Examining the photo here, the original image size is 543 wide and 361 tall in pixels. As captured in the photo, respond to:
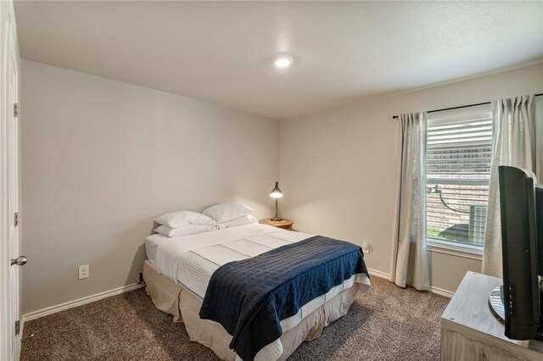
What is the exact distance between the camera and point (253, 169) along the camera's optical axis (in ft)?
13.7

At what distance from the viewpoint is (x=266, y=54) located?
214 centimetres

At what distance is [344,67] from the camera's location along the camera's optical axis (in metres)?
2.38

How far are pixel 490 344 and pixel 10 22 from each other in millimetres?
2877

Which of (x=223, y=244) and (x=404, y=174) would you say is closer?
(x=223, y=244)

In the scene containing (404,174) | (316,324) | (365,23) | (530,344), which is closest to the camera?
(530,344)

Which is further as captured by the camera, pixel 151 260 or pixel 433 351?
pixel 151 260

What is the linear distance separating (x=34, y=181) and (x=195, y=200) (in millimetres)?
1622

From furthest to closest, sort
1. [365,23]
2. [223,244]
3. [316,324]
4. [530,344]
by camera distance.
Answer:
[223,244] > [316,324] > [365,23] > [530,344]

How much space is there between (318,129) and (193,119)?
6.23 feet

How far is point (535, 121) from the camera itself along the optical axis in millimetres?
2289

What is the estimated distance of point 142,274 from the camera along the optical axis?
2.89 m

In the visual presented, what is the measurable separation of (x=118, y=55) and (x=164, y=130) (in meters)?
1.04

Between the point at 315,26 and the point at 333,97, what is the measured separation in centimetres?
163

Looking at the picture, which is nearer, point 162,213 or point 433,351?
point 433,351

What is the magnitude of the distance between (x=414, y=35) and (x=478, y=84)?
4.36 feet

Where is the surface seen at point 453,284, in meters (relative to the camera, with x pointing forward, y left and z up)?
(2.76, -2.00, -1.14)

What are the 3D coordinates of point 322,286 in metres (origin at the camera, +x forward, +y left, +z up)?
(2.03, -0.41, -0.85)

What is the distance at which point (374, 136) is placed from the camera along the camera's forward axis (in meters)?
3.34

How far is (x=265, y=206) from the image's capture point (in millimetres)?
4406

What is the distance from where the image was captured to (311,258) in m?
2.12

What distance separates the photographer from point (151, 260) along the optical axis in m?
2.75

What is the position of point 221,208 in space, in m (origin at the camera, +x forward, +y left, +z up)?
(3.37, 0.67, -0.38)
